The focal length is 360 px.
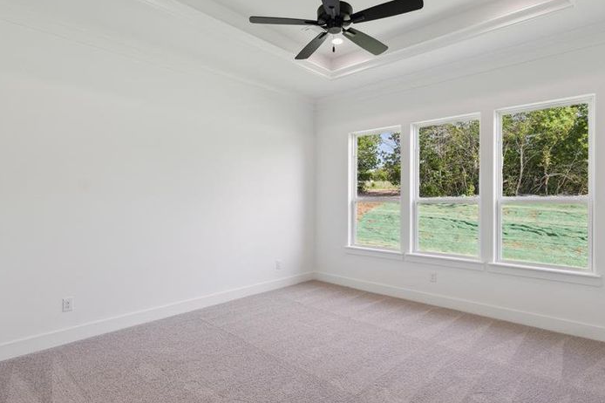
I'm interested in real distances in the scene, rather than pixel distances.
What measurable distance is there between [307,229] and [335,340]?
2.42 meters

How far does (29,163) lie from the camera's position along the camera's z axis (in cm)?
308

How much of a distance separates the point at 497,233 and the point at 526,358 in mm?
1396

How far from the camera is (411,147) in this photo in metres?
4.58

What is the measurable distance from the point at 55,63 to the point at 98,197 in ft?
3.96

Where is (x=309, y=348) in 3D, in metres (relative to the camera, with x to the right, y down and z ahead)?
(0.06, 1.25, 3.12)

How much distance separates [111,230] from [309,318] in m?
2.16

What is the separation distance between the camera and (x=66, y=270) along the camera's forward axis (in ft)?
10.8

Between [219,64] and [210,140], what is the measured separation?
2.87 ft

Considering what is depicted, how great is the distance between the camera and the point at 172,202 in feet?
13.1

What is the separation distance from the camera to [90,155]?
3.41 meters

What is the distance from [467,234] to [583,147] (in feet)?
4.60

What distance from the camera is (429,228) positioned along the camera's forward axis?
14.7ft

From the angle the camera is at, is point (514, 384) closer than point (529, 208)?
Yes

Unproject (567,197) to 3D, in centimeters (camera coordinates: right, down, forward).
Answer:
(257, -4, 343)

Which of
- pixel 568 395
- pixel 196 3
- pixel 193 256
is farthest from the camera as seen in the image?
pixel 193 256

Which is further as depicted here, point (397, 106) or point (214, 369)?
point (397, 106)

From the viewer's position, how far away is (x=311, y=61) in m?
4.37

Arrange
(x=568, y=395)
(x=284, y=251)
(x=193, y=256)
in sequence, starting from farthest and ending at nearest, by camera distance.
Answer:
1. (x=284, y=251)
2. (x=193, y=256)
3. (x=568, y=395)

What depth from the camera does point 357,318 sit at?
12.6 feet

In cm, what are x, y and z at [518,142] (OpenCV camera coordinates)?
(229, -63, 378)

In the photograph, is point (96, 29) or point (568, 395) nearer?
point (568, 395)

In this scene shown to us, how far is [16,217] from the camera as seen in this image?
3.03m
